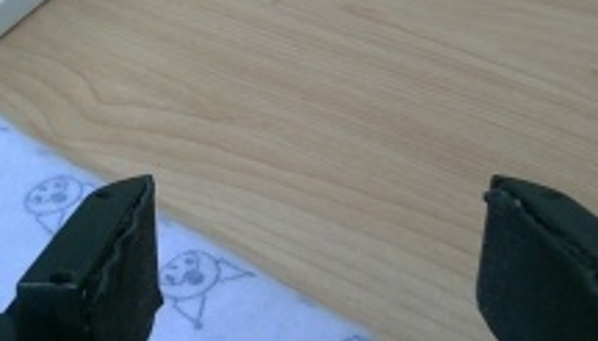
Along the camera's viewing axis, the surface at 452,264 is 0.207 m out.
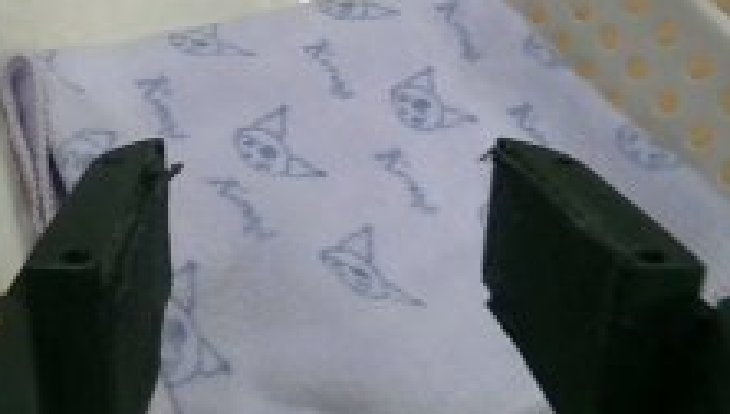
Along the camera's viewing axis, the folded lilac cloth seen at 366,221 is 0.210 m out.
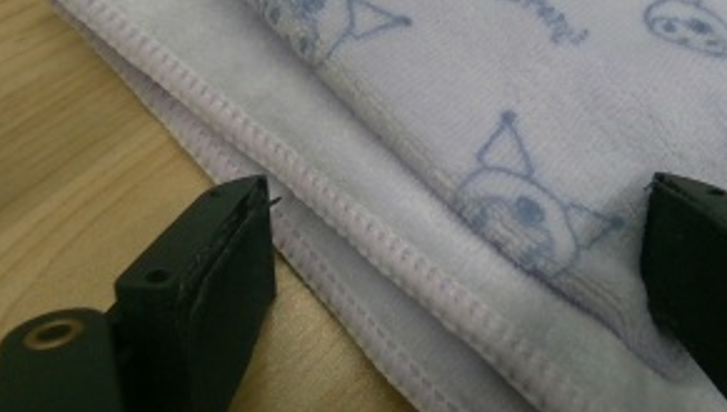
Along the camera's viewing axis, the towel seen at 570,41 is 0.089 m out.
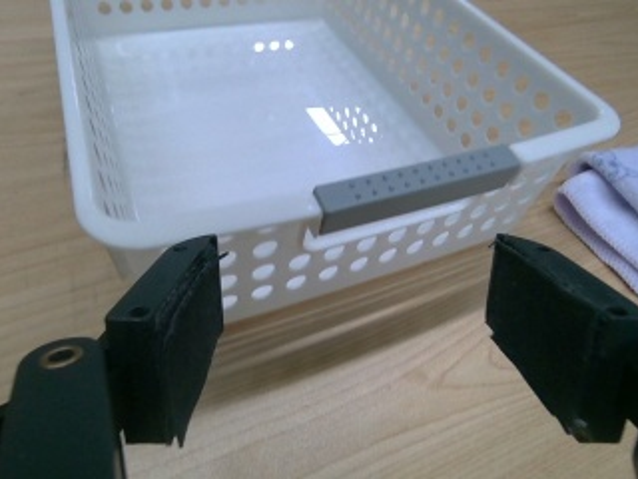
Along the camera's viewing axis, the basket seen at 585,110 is 0.191 m out.
